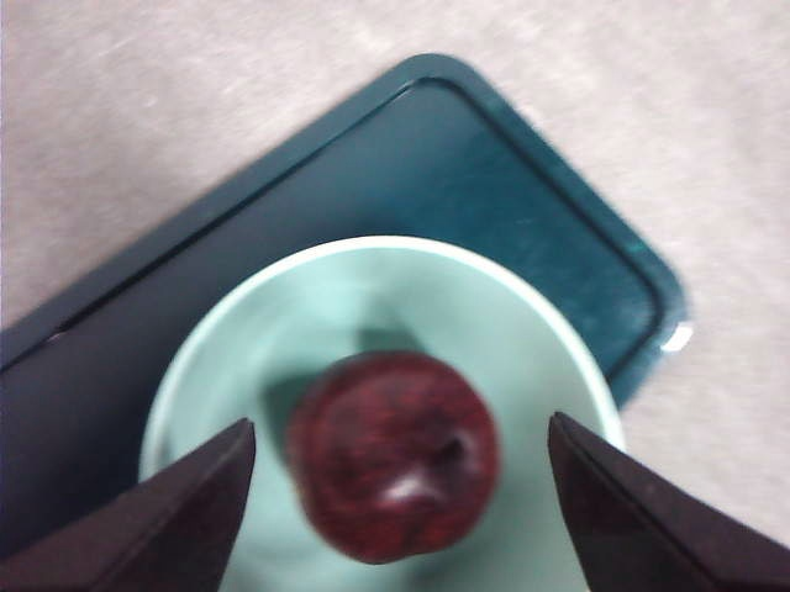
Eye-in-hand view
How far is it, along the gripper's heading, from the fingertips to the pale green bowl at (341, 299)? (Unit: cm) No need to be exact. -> Approx. 7 centimeters.
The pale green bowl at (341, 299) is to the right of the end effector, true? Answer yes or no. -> No.
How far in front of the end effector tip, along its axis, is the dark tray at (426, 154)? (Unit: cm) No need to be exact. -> Approx. 14 centimeters.
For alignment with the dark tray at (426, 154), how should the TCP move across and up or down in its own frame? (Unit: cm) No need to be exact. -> 1 centimeter right, 4 centimeters up.
